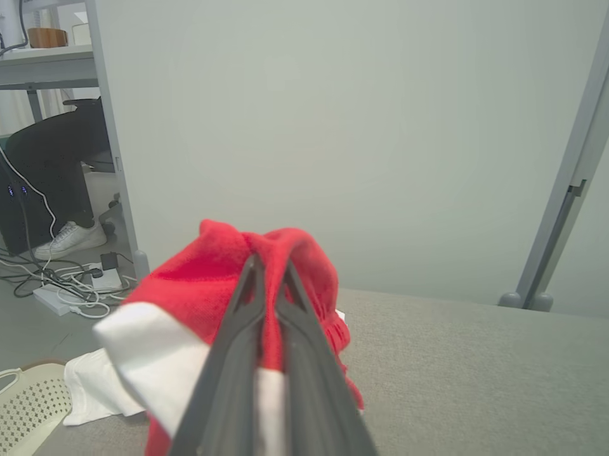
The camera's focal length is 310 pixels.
> Estimate how far the spot at (379, 358) lies from the spot at (160, 122) in the physical scene. [centimeters]
68.4 centimeters
> Estimate how far the spot at (242, 85) lies from the spot at (104, 223) in the physical scene. [centimeters]
132.1 centimeters
> Estimate how far the spot at (385, 401) lies from the spot at (319, 189) in the physical scene. [centimeters]
50.3 centimeters
> Check the photo: how much farther is the spot at (104, 223) than the spot at (415, 132)? [centimeters]
90.5 centimeters
